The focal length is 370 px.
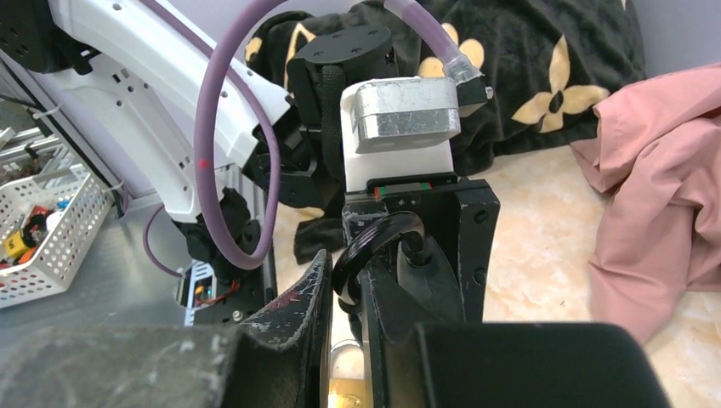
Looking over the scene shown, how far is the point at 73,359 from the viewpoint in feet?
0.104

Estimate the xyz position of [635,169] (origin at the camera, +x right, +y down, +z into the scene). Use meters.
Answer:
(0.291, -0.039, 0.385)

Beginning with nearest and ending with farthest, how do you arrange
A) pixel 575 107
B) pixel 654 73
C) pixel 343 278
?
pixel 343 278, pixel 575 107, pixel 654 73

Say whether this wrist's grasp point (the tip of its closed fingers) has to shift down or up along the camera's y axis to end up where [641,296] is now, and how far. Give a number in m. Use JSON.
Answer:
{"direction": "down", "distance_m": 0.075}

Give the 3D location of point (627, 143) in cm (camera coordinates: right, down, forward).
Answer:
(30.4, -7.2, 41.4)

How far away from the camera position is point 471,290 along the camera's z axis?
0.628 feet

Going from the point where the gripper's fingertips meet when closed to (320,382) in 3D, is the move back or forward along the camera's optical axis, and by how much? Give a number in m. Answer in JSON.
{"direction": "back", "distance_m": 0.067}

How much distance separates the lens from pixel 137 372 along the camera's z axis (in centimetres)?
3.1

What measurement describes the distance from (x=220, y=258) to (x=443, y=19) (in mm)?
469

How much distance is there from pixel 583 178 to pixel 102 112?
63.5cm

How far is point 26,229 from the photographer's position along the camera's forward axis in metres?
0.701

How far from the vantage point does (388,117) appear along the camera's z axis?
14.4 cm

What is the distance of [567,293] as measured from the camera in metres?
0.436

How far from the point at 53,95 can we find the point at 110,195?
0.209 metres

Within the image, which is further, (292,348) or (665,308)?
(665,308)

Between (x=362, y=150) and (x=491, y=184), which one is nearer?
(x=362, y=150)

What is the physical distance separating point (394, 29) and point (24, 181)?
80.8 centimetres

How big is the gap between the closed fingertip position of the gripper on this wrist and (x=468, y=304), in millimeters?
81

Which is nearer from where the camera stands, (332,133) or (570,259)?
(332,133)

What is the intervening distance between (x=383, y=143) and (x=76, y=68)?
324mm

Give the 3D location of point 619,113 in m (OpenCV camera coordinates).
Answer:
(0.297, -0.107, 0.417)

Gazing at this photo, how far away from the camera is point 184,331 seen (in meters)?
0.034

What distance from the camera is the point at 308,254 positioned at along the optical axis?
557mm

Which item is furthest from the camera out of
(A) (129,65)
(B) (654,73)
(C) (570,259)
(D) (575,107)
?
(B) (654,73)

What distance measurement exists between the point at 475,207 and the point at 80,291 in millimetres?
685

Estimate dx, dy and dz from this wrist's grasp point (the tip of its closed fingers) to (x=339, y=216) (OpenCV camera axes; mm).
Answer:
(-29, -5, 433)

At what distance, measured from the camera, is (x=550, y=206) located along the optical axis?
1.753ft
